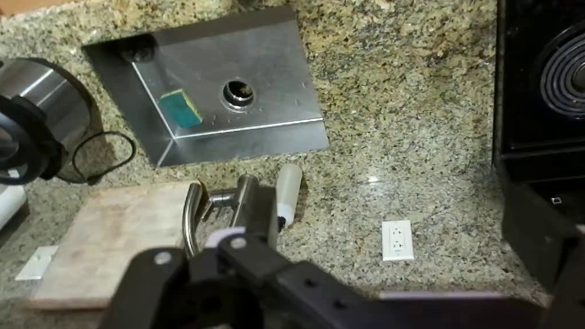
Query: From where this photo was taken, how far away is point x=405, y=302? Answer in a sentence.
Result: It's roughly 4 inches from the lens.
Query: Find the sink. Give the pixel, then the depth in inches. (Use 'null' if it's out of view.)
Result: x=219, y=68, 44 inches
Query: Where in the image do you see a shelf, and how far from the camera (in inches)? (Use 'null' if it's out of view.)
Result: null
